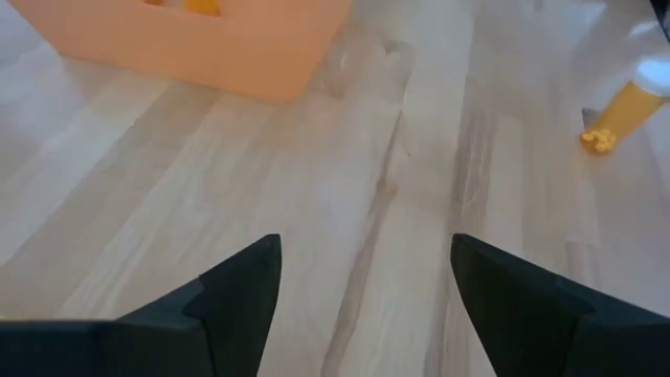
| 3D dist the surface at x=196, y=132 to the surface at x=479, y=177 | 8 inches |
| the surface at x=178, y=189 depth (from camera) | 9 inches |
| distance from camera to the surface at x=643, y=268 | 8 inches |
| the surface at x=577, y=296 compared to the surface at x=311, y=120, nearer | the surface at x=577, y=296 |
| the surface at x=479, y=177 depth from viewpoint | 9 inches |
